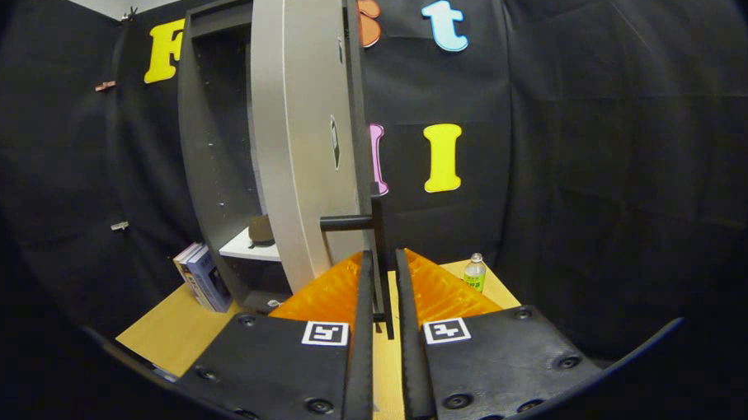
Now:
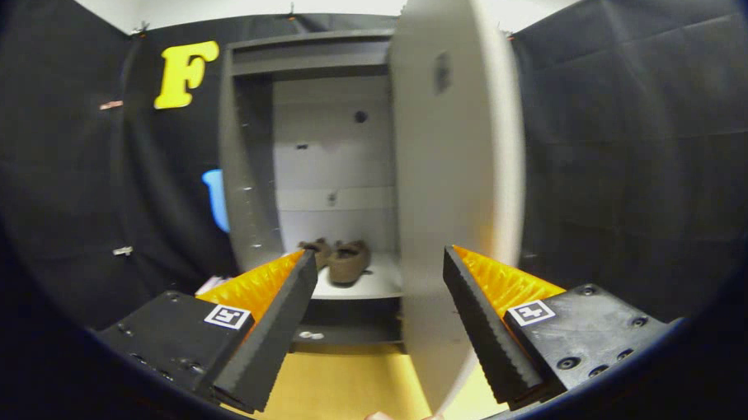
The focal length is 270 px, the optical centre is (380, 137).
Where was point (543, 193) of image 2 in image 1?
[539, 156]
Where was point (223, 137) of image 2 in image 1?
[182, 97]
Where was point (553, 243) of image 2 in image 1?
[552, 213]
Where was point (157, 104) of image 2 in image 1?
[146, 79]
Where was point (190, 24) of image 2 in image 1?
[174, 3]
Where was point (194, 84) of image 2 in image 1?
[177, 56]
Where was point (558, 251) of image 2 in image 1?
[558, 223]
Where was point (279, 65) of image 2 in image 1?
[227, 22]
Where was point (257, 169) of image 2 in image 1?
[224, 125]
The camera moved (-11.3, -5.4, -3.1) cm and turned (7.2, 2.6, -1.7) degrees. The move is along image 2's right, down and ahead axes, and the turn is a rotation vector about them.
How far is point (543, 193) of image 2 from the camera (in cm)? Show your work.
Match in image 1: (539, 156)
Lens distortion: too large to triangulate
Depth ≈ 103.2 cm
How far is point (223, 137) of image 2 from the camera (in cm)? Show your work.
Match in image 1: (182, 97)
Lens distortion: too large to triangulate
Depth ≈ 42.6 cm
